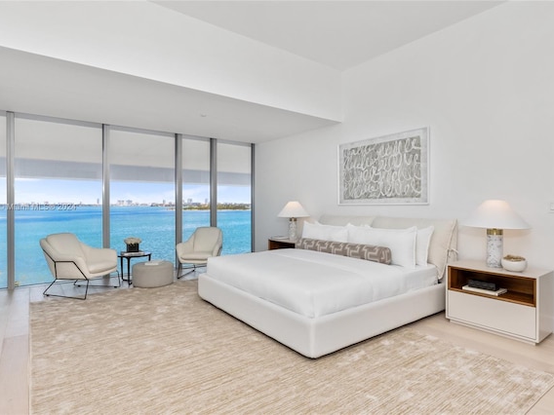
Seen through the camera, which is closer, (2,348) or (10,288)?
(2,348)

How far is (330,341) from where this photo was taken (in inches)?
100

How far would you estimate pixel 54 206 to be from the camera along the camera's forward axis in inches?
199

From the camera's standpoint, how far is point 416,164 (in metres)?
4.24

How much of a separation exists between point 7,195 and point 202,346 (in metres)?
3.94

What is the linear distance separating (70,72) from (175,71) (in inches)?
38.7

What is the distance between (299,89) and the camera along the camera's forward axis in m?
4.62

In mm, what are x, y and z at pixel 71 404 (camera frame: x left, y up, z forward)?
(1201, -1154, 1915)

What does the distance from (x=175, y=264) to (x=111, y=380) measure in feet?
13.3

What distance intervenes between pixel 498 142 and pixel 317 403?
3.13 m

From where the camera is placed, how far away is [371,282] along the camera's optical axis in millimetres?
2933

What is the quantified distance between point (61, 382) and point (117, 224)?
12.3 ft

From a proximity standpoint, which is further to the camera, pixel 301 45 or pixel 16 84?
pixel 301 45

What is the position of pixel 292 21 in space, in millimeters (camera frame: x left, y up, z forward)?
(-164, 2068, 3748)

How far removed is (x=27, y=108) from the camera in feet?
14.4

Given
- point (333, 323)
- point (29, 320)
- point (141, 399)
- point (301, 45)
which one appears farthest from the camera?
point (301, 45)

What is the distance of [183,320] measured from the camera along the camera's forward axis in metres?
3.33

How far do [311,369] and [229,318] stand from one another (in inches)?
49.9

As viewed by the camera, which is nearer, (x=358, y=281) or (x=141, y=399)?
(x=141, y=399)

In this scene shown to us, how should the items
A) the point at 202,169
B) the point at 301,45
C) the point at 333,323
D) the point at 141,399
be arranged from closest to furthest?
the point at 141,399
the point at 333,323
the point at 301,45
the point at 202,169

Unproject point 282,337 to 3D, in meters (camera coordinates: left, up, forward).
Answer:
(-0.04, -1.04, 2.70)

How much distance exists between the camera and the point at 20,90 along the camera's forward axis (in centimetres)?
365

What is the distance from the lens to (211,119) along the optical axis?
16.4 ft
